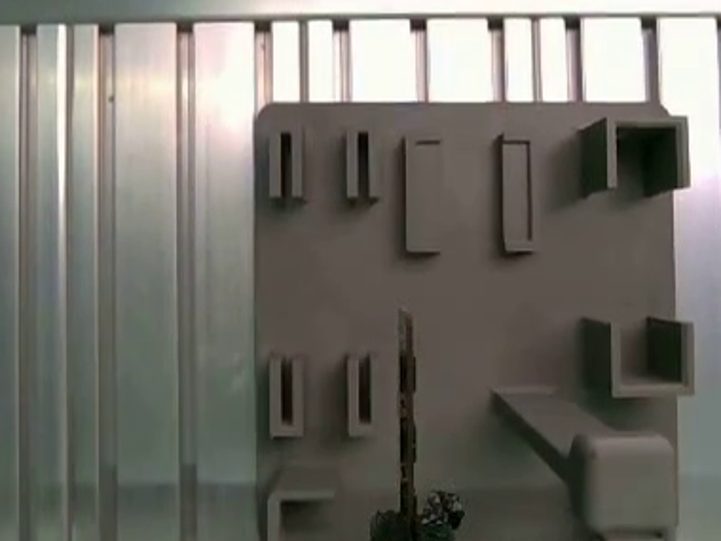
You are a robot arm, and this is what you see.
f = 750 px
Measured from the camera, pixel (162, 69) is 373 millimetres away.
The scene depth at pixel (80, 304) is 374 millimetres.
The real-world distance between pixel (573, 245) and pixel (80, 304) is approximately 247 millimetres.
The distance between the lens and pixel (573, 245) is 372 millimetres.
Pixel (560, 93) appears at a camera distance of 377 millimetres.
